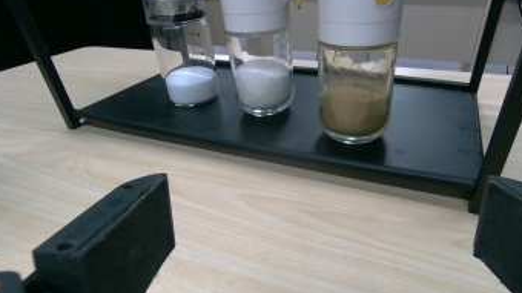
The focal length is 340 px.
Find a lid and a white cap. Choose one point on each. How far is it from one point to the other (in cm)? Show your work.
Lid: at (172, 5), depth ≈ 30.6 cm
White cap: at (360, 3), depth ≈ 21.3 cm
Gap across the image ≈ 16.0 cm
Depth gap = 30.6 − 21.3 = 9.3 cm
Distance = √(gap across the image² + depth gap²) = √(16.0² + 9.3²) = 18.5 cm
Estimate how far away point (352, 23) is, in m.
0.22
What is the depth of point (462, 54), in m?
1.48
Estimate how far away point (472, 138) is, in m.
0.28
